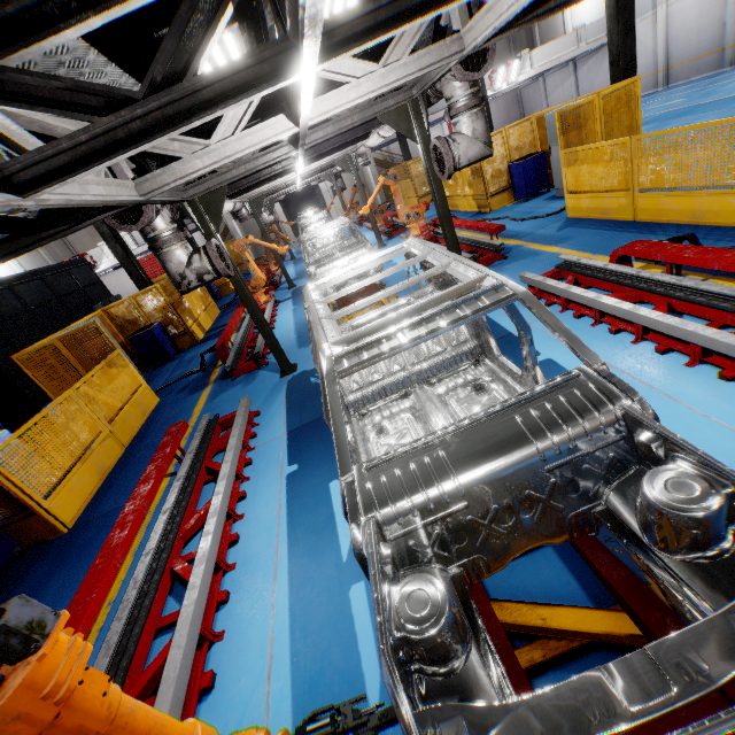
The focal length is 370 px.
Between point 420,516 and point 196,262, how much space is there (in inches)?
190

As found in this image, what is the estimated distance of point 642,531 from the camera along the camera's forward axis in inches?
72.4

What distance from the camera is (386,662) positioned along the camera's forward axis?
1492mm

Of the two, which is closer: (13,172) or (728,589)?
(728,589)

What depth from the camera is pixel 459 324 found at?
2.32m

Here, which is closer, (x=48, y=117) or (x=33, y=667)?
(x=33, y=667)

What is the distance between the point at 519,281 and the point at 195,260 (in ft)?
18.1

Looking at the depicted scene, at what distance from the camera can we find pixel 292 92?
328 centimetres

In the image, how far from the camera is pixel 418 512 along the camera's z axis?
77.2 inches

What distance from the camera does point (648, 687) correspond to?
126 centimetres

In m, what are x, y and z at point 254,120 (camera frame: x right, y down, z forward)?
(-1.73, -3.78, 5.61)

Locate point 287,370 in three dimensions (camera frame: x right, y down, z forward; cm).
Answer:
(-158, 6, 729)

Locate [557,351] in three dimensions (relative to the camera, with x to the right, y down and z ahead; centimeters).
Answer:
(238, -19, 461)

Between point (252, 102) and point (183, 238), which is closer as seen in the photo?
point (252, 102)

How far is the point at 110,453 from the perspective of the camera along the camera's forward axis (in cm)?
687

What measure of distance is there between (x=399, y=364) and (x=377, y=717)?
10.5ft

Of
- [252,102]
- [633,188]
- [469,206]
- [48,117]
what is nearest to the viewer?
[48,117]

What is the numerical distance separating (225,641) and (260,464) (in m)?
2.21

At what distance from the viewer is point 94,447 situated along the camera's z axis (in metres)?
6.57

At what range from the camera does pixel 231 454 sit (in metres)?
4.76

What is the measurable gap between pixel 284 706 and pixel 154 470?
3248 millimetres

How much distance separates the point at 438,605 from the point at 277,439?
13.5 ft

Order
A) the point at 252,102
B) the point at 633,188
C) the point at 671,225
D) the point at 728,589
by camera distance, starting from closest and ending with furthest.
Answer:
the point at 728,589 → the point at 252,102 → the point at 671,225 → the point at 633,188
